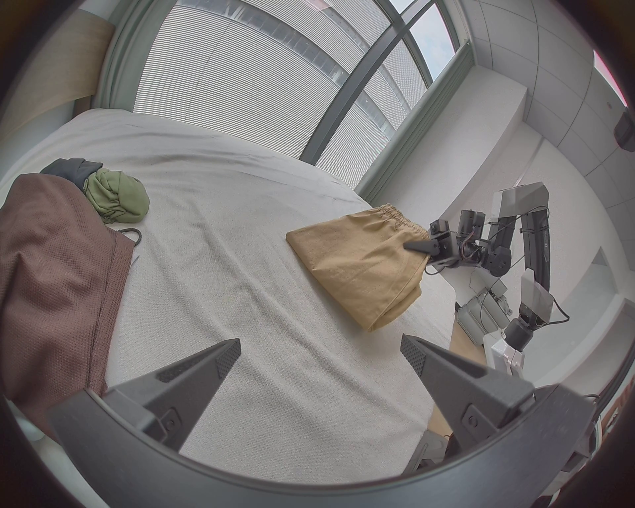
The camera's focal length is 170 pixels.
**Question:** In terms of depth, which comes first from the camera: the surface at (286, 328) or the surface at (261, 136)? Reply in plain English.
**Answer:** The surface at (286, 328) sits closer.

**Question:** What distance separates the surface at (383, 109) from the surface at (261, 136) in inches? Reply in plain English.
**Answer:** roughly 47.0 inches

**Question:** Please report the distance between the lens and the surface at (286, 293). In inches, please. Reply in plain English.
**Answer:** The camera is 10.5 inches from the surface at (286, 293).

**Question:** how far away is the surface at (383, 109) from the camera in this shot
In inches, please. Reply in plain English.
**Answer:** Roughly 50.7 inches from the viewpoint.

